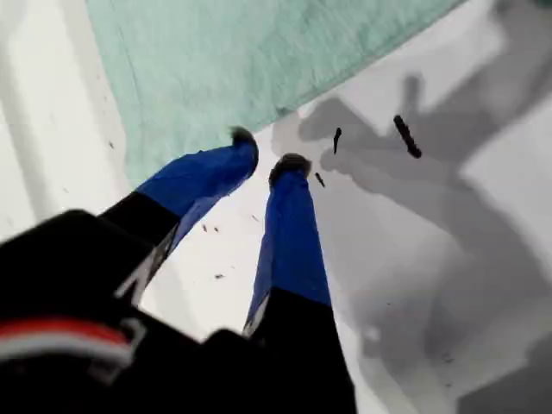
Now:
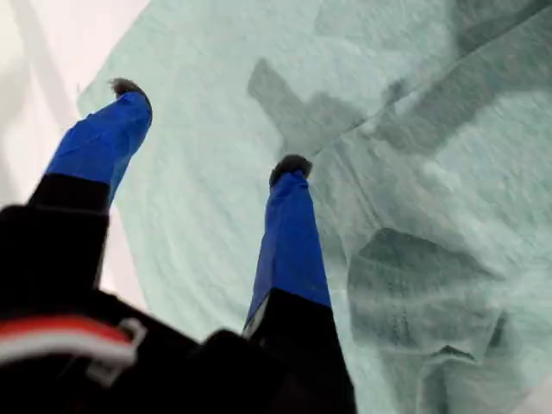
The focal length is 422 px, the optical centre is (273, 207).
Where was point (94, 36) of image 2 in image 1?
out of view
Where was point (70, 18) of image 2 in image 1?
out of view
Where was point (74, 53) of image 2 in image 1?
out of view
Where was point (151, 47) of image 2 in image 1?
out of view
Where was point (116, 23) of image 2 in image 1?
out of view
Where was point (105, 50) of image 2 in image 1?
out of view
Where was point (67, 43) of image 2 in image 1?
out of view
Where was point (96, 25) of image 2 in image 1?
out of view
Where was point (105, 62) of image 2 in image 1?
out of view
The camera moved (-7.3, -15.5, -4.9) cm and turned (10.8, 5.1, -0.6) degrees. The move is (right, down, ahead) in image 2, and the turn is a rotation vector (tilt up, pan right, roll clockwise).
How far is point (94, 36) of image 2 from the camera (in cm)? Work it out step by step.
Same point in image 1: out of view, so can't triangulate
Estimated depth: about 34.1 cm
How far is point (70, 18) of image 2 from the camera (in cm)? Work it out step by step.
Same point in image 1: out of view, so can't triangulate
Estimated depth: about 35.6 cm
